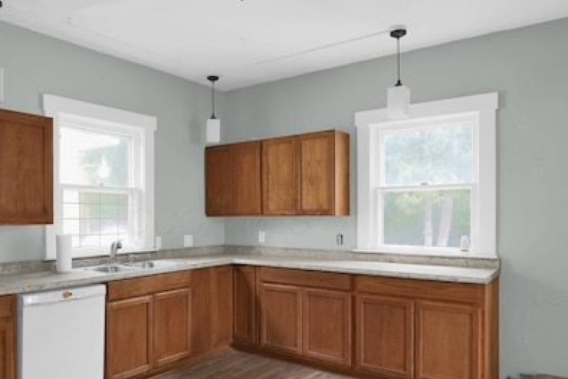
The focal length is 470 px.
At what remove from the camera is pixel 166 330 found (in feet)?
12.3

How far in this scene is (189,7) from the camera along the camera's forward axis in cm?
334

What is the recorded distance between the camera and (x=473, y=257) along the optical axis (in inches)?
159

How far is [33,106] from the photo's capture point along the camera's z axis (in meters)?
3.48

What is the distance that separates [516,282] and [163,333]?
2.82m

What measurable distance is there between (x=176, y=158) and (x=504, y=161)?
2.96 metres

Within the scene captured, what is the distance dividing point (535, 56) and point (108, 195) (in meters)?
3.65

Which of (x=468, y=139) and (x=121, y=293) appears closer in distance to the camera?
(x=121, y=293)

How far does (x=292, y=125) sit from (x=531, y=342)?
2835mm

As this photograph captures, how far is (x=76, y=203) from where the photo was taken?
3874mm

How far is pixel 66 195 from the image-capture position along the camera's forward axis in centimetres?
378

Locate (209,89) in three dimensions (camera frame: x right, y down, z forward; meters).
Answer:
(-0.86, -1.12, 5.34)

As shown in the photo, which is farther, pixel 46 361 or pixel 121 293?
pixel 121 293

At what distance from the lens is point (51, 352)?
2.82 metres

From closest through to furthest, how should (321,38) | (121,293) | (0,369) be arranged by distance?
1. (0,369)
2. (121,293)
3. (321,38)

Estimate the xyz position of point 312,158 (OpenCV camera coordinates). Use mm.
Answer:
(251, -283, 4554)

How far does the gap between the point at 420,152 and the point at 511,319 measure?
1.54m

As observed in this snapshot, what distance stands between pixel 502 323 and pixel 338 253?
4.82 ft

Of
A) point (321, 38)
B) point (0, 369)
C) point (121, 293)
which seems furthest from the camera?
point (321, 38)

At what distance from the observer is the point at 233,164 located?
16.5ft

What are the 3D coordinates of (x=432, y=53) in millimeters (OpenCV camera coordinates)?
(1236, -1150, 4345)

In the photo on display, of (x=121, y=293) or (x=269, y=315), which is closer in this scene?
(x=121, y=293)

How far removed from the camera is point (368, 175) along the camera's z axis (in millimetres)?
4557
